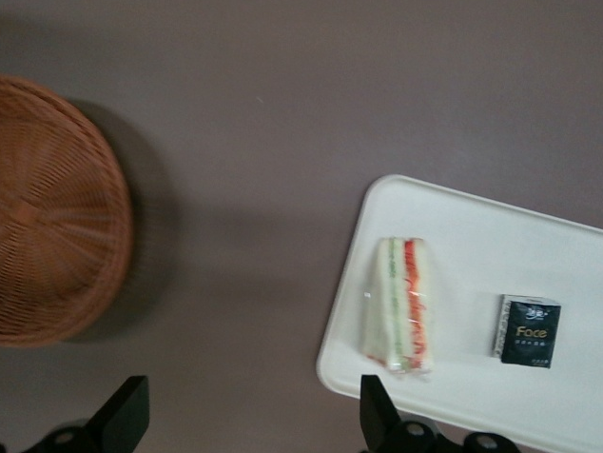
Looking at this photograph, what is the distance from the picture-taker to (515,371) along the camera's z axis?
41.9 centimetres

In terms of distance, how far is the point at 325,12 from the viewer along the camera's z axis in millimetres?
408

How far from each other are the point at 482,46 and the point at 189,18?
1.071 ft

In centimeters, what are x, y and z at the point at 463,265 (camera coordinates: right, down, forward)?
(18.3, 4.4, 41.4)

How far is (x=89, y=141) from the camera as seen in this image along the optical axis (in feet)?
1.273

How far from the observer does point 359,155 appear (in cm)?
41.6

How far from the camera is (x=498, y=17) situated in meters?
0.394

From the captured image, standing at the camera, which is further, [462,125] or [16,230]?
[16,230]

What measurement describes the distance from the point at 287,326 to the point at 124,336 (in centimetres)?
20.4

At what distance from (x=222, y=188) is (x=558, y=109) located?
0.382 meters

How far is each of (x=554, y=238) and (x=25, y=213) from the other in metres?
0.610

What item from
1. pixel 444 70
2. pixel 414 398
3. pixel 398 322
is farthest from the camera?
pixel 414 398

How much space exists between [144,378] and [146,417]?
0.60 inches

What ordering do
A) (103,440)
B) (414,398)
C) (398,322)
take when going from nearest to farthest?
1. (103,440)
2. (398,322)
3. (414,398)

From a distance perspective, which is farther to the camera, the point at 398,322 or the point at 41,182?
the point at 41,182

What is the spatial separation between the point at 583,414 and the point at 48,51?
748 mm

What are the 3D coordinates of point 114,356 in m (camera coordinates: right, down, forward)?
(-0.233, 0.162, 0.457)

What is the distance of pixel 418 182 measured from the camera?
16.06 inches

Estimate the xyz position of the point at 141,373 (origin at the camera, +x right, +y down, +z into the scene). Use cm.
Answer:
(-20.0, 18.3, 45.7)

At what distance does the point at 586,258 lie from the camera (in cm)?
40.4

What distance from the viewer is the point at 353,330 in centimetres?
43.0

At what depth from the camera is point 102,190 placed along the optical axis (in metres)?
0.423

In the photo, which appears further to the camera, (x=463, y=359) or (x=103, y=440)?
(x=463, y=359)
